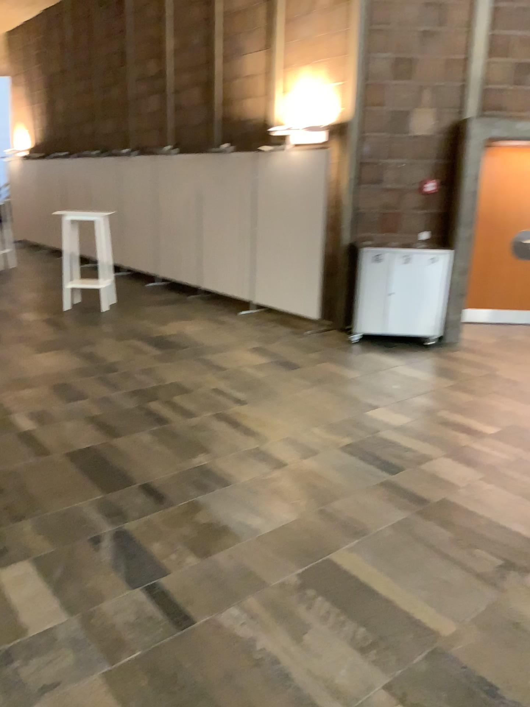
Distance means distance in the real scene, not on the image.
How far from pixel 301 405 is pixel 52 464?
179 centimetres

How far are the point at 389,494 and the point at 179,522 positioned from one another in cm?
111

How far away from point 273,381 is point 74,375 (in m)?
1.63

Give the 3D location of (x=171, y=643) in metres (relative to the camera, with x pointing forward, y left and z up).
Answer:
(2.05, 0.32, -1.04)

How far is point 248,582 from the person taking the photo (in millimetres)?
2377

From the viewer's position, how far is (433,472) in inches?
133

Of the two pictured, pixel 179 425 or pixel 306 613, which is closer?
pixel 306 613

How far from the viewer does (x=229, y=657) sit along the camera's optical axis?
2004 millimetres

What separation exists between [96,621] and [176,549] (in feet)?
1.65

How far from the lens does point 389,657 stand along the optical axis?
6.67 ft

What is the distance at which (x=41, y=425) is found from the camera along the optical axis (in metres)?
3.84

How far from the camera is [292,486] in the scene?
318cm

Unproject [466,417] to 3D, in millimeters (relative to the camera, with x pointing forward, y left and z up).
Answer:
(4195, -1448, -509)

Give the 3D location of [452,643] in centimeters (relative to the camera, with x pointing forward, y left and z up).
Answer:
(210, -68, -107)

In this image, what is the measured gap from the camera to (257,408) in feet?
13.9

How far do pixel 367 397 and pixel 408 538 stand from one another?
6.16 ft

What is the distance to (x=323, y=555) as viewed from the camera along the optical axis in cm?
258

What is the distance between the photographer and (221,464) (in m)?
3.41

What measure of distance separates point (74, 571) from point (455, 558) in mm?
1629
